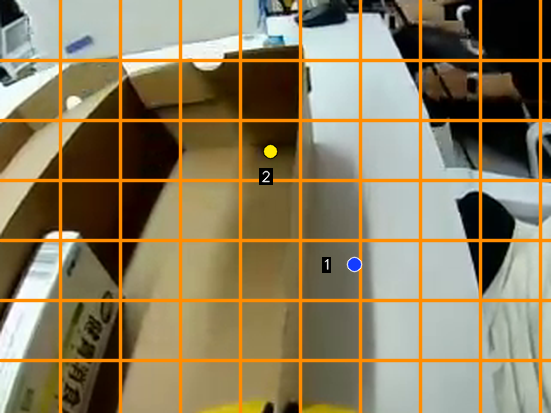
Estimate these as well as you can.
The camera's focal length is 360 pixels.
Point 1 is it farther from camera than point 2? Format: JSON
{"estimate": false}
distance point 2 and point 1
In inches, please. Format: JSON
{"estimate_in": 5.4}
